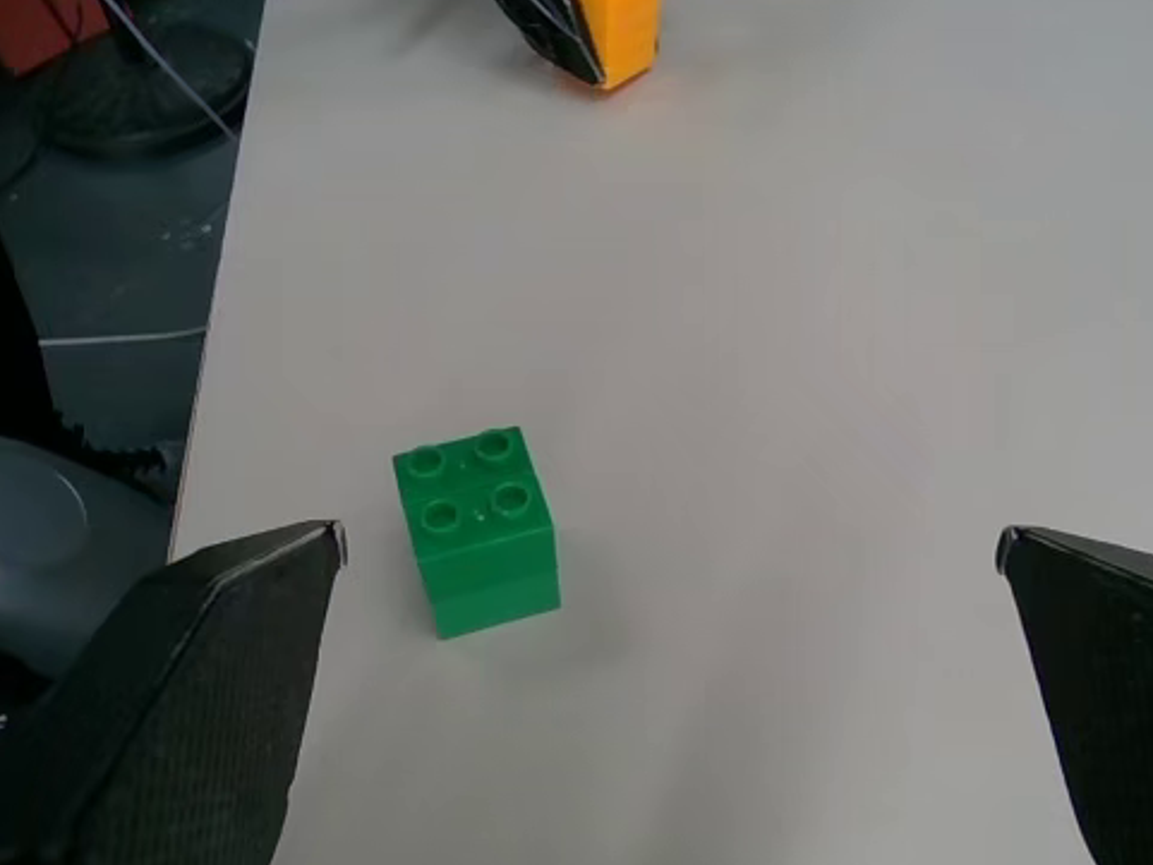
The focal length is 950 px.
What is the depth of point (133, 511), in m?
0.428
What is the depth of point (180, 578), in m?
0.075
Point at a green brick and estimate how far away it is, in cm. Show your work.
Pixel: (471, 494)
Endpoints: (412, 548), (547, 512)
Size in pixels = √((547 - 412)² + (548 - 512)²) = 140 px
True size ≈ 2.8 cm
Distance from the camera = focal length × true size / size in pixels = 950 × 2.8 / 140 = 19.0 cm
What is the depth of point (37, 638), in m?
0.382
